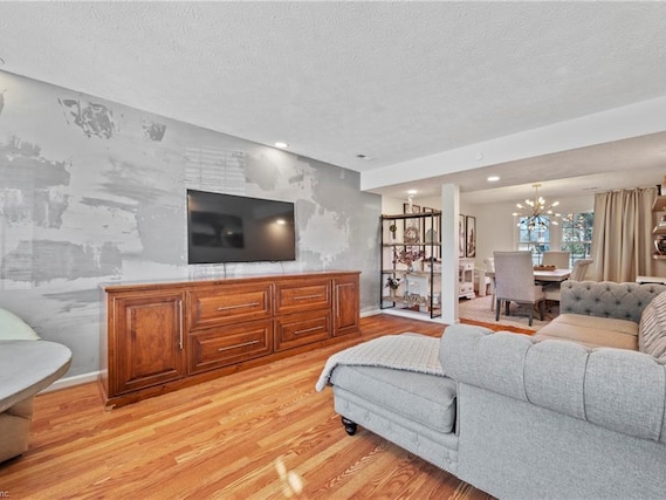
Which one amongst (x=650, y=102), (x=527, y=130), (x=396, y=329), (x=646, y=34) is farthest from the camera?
(x=396, y=329)

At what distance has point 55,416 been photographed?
2.09m

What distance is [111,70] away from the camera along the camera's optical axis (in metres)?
2.21

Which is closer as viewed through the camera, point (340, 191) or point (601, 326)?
point (601, 326)

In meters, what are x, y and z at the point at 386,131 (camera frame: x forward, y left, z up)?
(3.23, -0.59, 1.28)

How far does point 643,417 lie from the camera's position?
31.4 inches

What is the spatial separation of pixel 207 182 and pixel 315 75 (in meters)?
1.67

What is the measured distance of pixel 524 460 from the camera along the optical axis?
109 cm

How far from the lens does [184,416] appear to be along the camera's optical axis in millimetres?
2089

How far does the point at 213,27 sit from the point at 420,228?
4722 mm

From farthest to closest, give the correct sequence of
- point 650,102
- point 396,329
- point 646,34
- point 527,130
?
1. point 396,329
2. point 527,130
3. point 650,102
4. point 646,34

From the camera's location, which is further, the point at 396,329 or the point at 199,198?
the point at 396,329

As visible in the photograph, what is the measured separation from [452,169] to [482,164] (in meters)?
0.39

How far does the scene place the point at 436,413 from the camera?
1.33 metres

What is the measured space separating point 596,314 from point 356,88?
3.08 m

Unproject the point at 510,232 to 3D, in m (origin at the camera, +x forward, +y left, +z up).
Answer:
(7.76, -4.72, 0.47)

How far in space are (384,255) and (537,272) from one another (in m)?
2.59

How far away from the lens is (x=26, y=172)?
2.36 meters

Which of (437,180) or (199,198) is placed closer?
(199,198)

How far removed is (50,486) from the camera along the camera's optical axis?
1.48 meters

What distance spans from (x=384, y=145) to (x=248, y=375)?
293 cm

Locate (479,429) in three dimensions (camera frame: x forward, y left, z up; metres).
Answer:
(1.21, -0.60, -0.73)

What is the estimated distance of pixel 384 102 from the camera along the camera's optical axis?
8.51 ft
